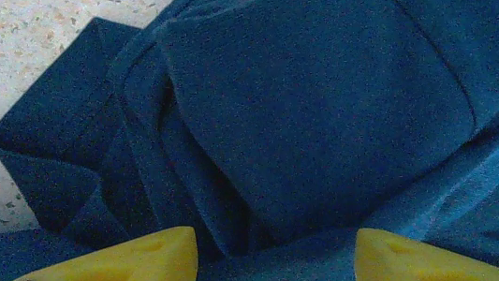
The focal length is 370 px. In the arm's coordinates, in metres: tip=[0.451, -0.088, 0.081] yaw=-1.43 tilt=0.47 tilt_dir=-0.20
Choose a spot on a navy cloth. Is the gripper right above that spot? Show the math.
Navy cloth: at (388, 94)
Going straight down, the gripper lands at: (260, 210)
Gap right in the picture ~ 0.047 m
Gap up in the picture ~ 0.040 m
Picture right, in the arm's axes = (cos(yaw), sin(yaw)) = (cos(-1.43), sin(-1.43)) = (0.140, -0.990)
Picture up, in the arm's axes = (-sin(yaw), cos(yaw)) = (0.990, 0.140)
Move = gap right * picture right + gap up * picture up = 0.047 * (0.140, -0.990) + 0.040 * (0.990, 0.140) = (0.046, -0.041) m
Goal = tip + move = (0.451, -0.088) + (0.046, -0.041) = (0.497, -0.129) m
Distance to move = sqrt(0.046**2 + (-0.041)**2) = 0.062 m
Lined up (within 0.02 m)? 0.062 >= 0.02, so no
